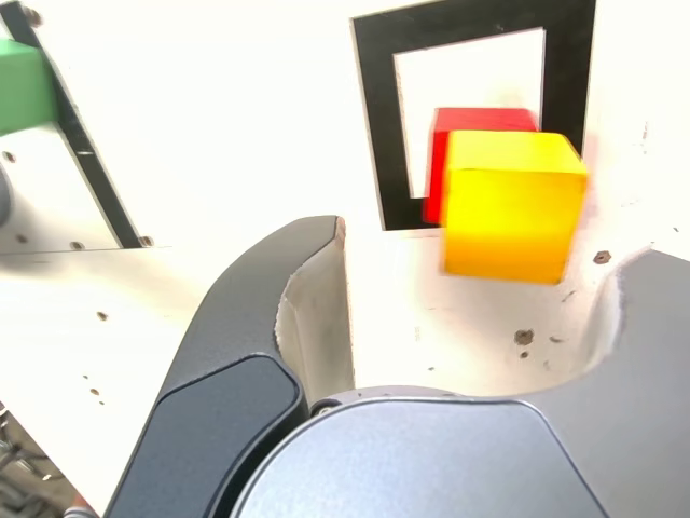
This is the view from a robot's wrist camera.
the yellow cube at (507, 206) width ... 4 cm
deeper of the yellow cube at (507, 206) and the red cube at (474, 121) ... the red cube
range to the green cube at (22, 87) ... 22 cm
